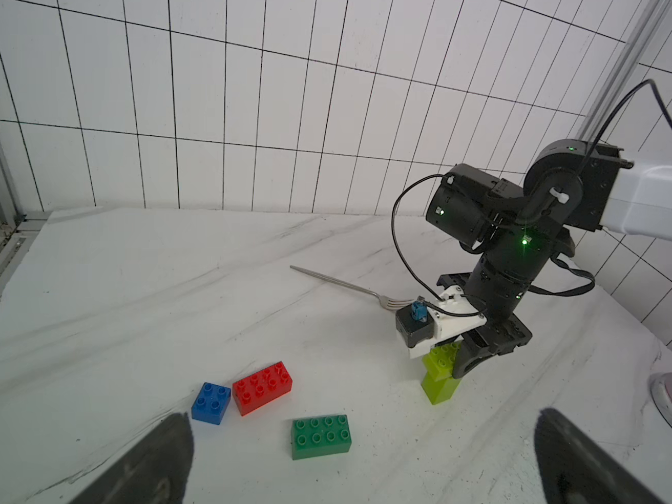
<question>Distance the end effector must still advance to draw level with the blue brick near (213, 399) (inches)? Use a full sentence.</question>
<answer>The fingertips would draw level with the blue brick near (213, 399) after a forward move of 7.7 inches.</answer>
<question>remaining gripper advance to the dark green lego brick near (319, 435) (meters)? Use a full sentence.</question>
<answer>Along where the gripper points, the separation between its tips and the dark green lego brick near (319, 435) is 0.174 meters.</answer>
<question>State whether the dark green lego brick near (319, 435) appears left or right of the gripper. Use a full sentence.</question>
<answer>Relative to the end effector, the dark green lego brick near (319, 435) falls on the left.</answer>
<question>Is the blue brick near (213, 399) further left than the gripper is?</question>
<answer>Yes</answer>
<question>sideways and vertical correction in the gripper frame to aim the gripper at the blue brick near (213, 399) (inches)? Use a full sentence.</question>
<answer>The in-plane displacement from the gripper axis to the blue brick near (213, 399) amounts to 6.1 inches left and 9.4 inches down.</answer>
